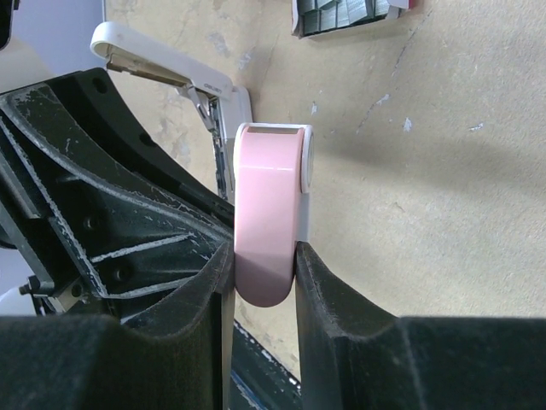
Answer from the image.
<question>For this image, determine the depth of the surface at (206, 368). No need to be exact.</question>
<answer>About 7 cm</answer>
<question>Estimate the camera's range to the surface at (254, 86). No need to be exact.</question>
<answer>About 30 cm</answer>
<question>Is the surface at (524, 219) less than 10 cm from the camera? Answer yes or no.</question>
<answer>No</answer>
<question>Say the depth of the surface at (199, 366). No need to be exact.</question>
<answer>About 6 cm</answer>
<question>distance camera the surface at (515, 216)
No need to be exact.</question>
<answer>About 17 cm</answer>
<question>From this vantage point, how far off is the surface at (146, 190)? No need to be exact.</question>
<answer>About 16 cm</answer>
